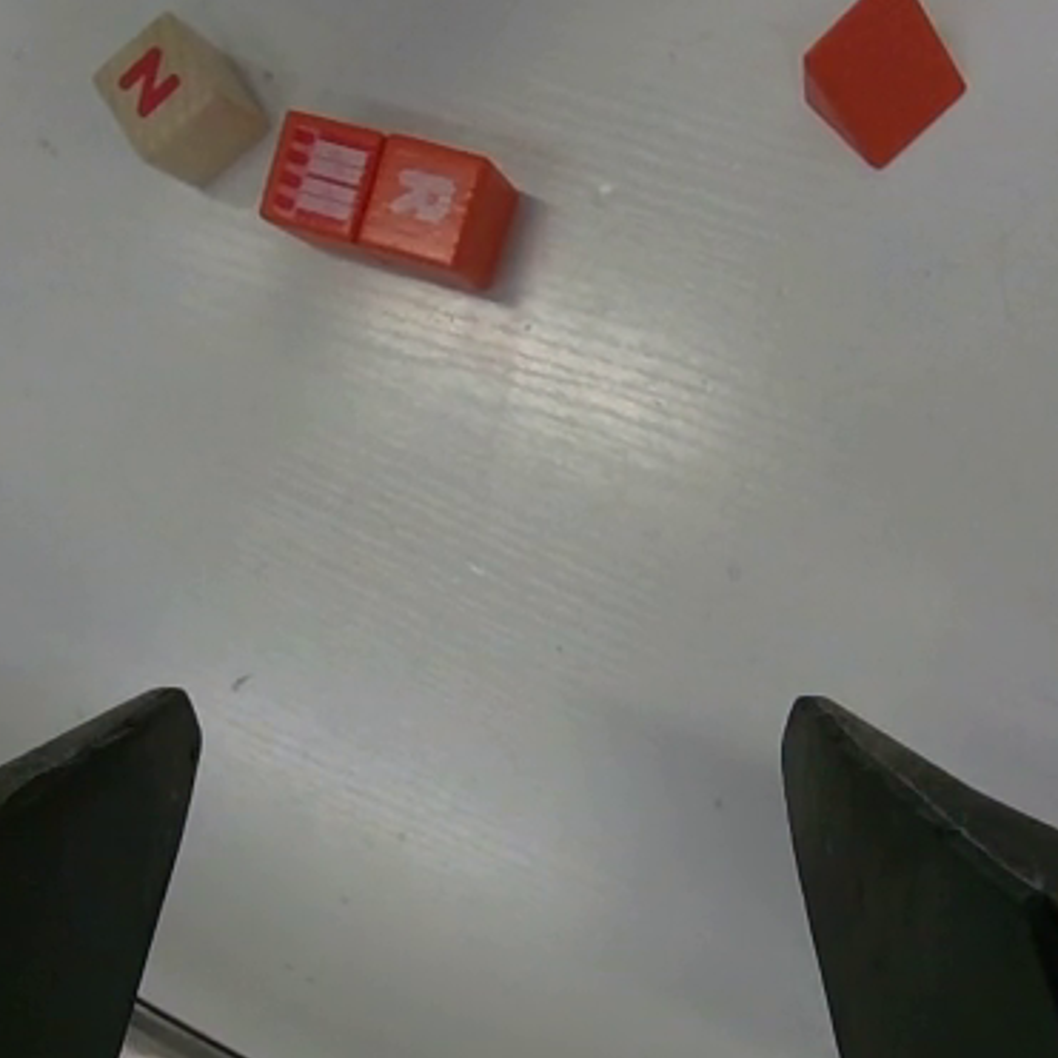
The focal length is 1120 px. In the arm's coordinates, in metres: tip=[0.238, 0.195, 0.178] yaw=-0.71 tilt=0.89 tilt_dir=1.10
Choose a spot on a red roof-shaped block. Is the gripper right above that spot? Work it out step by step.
Red roof-shaped block: at (885, 78)
Going straight down, the gripper lands at: (676, 639)
Gap right in the picture: about 0.054 m
Gap up in the picture: about 0.140 m
Picture right, in the arm's axes = (cos(yaw), sin(yaw)) = (cos(-0.71), sin(-0.71)) = (0.758, -0.652)
Picture up, in the arm's axes = (-sin(yaw), cos(yaw)) = (0.652, 0.758)
Move = gap right * picture right + gap up * picture up = 0.054 * (0.758, -0.652) + 0.140 * (0.652, 0.758) = (0.132, 0.071) m
New position = tip + move = (0.238, 0.195) + (0.132, 0.071) = (0.370, 0.266) m
Length of the move = sqrt(0.132^2 + 0.071^2) = 0.150 m
Lined up (within 0.02 m)? 0.150 >= 0.02, so no
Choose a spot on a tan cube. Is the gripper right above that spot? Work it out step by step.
Tan cube: at (169, 86)
Going straight down, the gripper lands at: (676, 639)
Gap right in the picture: about -0.133 m
Gap up in the picture: about 0.150 m
Picture right, in the arm's axes = (cos(yaw), sin(yaw)) = (cos(-0.71), sin(-0.71)) = (0.758, -0.652)
Picture up, in the arm's axes = (-sin(yaw), cos(yaw)) = (0.652, 0.758)
Move = gap right * picture right + gap up * picture up = -0.133 * (0.758, -0.652) + 0.150 * (0.652, 0.758) = (-0.003, 0.200) m
New position = tip + move = (0.238, 0.195) + (-0.003, 0.200) = (0.235, 0.395) m
Length of the move = sqrt((-0.003)^2 + 0.200^2) = 0.200 m
Lined up (within 0.02 m)? 0.200 >= 0.02, so no
